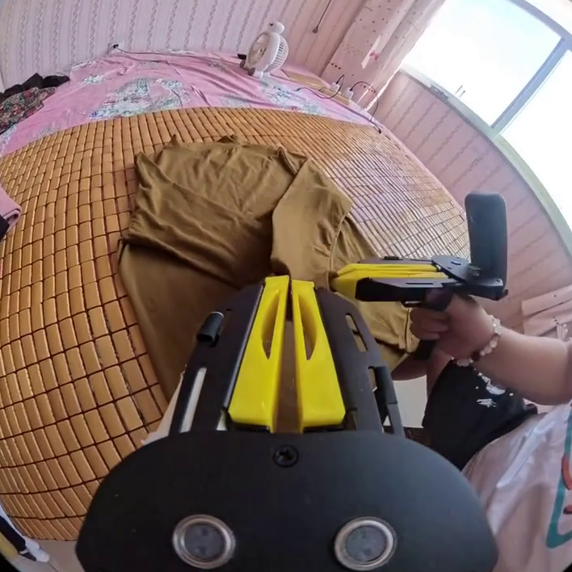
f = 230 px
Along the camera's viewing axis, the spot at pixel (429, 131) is 110.1 cm out.
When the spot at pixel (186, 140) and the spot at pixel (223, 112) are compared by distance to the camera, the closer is the spot at pixel (186, 140).
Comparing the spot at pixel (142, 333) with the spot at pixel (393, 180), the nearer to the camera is the spot at pixel (142, 333).
